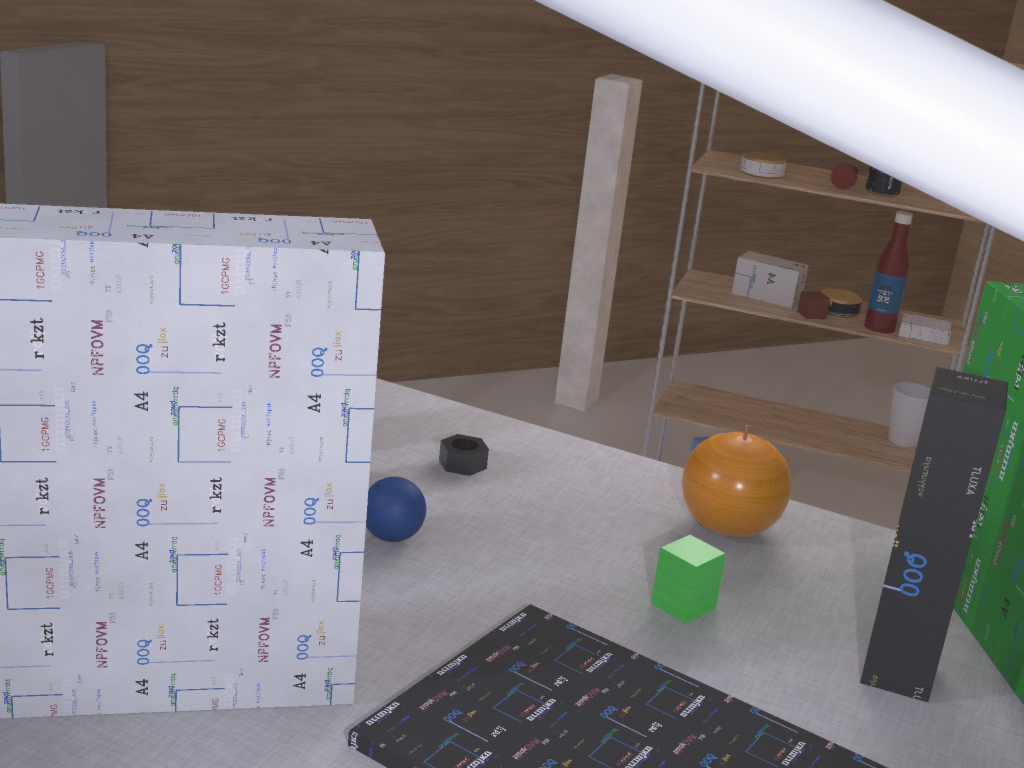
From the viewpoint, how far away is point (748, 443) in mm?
925

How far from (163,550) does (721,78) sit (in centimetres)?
40.1

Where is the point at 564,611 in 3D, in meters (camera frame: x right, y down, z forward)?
(0.032, 0.141, 0.832)

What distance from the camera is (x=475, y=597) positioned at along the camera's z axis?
2.743 ft

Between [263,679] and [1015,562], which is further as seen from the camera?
[1015,562]

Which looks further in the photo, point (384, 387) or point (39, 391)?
point (384, 387)

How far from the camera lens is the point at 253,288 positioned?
620 mm

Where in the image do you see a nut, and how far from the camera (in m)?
(463,454), 0.985 m

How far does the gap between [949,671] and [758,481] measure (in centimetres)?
17.3

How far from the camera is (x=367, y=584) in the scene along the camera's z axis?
2.746 feet

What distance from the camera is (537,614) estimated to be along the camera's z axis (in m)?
0.81

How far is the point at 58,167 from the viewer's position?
2.78 m

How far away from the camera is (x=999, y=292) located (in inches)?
33.33

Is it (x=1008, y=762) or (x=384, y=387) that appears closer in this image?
(x=1008, y=762)

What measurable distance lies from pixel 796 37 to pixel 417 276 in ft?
9.94

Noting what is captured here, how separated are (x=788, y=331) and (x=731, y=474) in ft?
10.47

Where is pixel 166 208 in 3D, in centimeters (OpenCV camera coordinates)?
(-77.4, -39.3, 301.6)

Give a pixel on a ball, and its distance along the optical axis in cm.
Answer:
(395, 509), 86.5 cm

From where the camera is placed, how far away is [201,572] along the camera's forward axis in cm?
67.2
